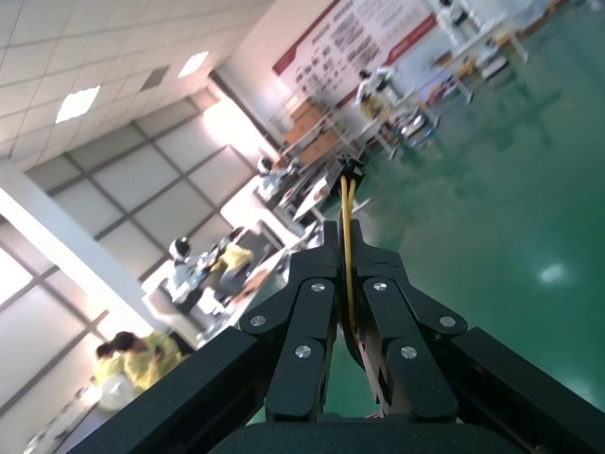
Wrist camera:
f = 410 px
Operator: distance from camera to the spot at pixel (174, 355), in centimeters? Answer in JSON.
Robot: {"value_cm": 412}
Operator: How far apart are the spot at pixel (174, 355) and the spot at pixel (138, 364) in real space, point to point, in centimeters? Answer in JSON.
Robot: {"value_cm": 33}
Operator: what is distance between the spot at pixel (198, 274) and the spot at pixel (188, 300)
Report lengths in centimeters. Answer in JSON.
Robot: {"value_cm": 32}
Operator: What's the range from the camera to the spot at pixel (188, 300), in centimeters? Answer in JSON.
Robot: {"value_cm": 417}
Operator: How far off is the spot at pixel (138, 364) from whoever took this picture, in centimeters? Answer in JSON.
Robot: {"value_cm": 399}
